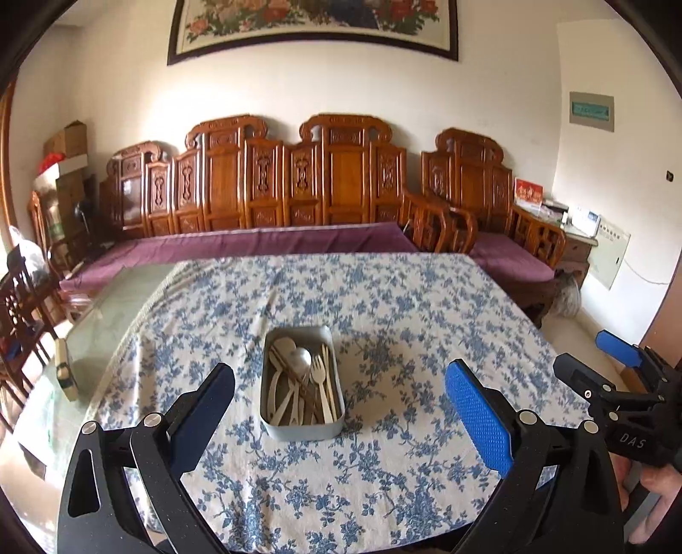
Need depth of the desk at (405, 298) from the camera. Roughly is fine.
673 mm
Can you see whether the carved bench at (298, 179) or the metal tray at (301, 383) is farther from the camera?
the carved bench
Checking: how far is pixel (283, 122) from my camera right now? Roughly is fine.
1249 mm
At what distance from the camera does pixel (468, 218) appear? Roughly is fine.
969 mm
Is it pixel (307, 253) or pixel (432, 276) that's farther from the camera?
pixel (307, 253)
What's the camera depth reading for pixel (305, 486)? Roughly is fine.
285 mm
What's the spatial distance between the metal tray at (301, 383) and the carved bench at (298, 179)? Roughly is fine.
1224 mm
